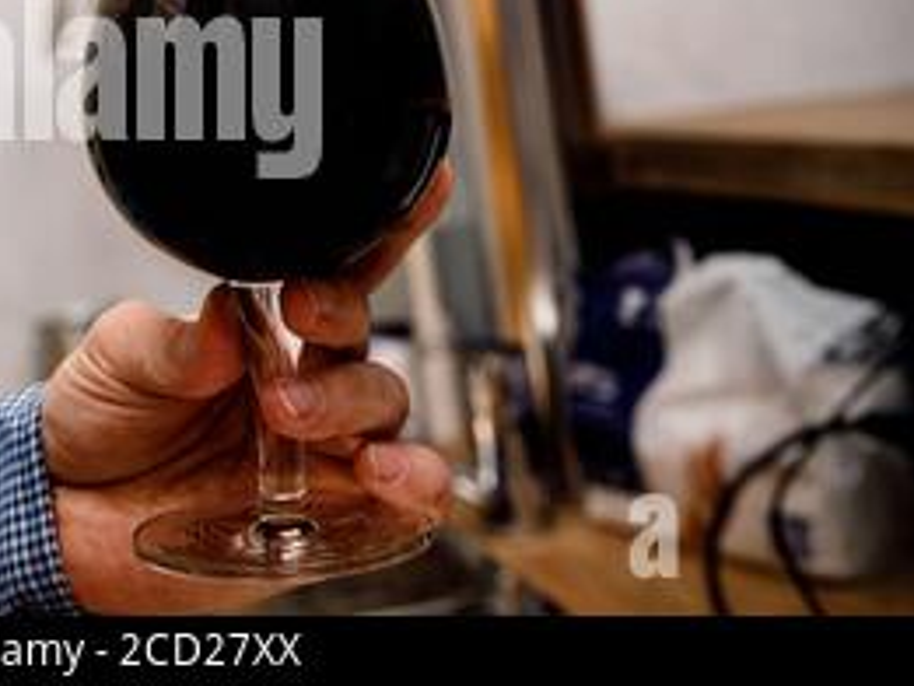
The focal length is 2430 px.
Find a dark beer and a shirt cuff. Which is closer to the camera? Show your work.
Dark beer: pixel (355, 75), depth ≈ 60.3 cm
Shirt cuff: pixel (29, 509), depth ≈ 79.6 cm
Depths: 60.3 < 79.6
Closer to the camera: dark beer
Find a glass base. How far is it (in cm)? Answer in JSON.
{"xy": [281, 540], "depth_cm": 63.8}
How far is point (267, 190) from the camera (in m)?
0.603
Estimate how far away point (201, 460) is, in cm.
77.1
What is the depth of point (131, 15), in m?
0.622
